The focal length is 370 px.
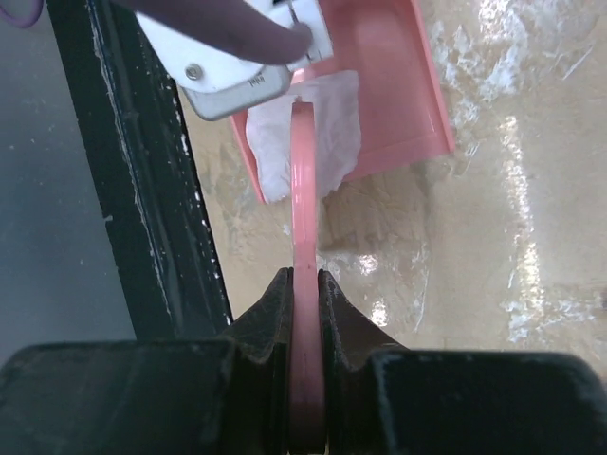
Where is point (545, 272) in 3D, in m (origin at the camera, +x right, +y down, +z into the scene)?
(0.154, 0.026, 0.242)

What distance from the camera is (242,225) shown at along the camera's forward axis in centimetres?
31.5

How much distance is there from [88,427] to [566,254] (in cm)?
27.4

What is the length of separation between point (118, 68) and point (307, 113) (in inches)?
10.09

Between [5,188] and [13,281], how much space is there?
0.108m

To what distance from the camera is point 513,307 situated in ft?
0.828

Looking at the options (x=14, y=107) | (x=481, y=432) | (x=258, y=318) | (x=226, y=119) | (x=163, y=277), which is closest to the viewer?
(x=481, y=432)

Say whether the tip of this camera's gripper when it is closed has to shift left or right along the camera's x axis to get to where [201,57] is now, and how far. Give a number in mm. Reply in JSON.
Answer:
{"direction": "left", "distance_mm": 37}

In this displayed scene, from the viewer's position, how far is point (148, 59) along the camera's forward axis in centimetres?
31.3

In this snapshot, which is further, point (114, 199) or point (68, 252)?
point (68, 252)

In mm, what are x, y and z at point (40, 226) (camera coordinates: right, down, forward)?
(-289, -8, 393)

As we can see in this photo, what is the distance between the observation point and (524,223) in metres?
0.241

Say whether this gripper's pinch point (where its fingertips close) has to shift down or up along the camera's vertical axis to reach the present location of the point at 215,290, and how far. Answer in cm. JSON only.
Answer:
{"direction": "down", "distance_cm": 3.3}

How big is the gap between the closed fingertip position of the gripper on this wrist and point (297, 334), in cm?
5.2

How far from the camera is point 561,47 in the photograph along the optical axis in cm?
21.7

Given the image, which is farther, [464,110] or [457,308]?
[457,308]

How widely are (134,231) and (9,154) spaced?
18.1 centimetres

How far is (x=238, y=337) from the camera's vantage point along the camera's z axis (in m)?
0.081

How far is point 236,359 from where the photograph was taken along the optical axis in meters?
0.036

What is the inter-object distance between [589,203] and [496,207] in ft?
0.170

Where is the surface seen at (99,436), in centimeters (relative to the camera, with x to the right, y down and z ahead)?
(-1.7, 1.6, 2.9)

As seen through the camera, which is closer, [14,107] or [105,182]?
[105,182]

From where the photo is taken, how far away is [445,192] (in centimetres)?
25.4

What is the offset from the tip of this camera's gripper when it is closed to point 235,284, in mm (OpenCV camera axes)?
(-65, 27, 179)

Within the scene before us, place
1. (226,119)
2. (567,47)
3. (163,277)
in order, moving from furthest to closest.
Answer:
(163,277) → (226,119) → (567,47)

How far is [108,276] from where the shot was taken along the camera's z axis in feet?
1.216

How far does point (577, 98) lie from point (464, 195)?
0.084m
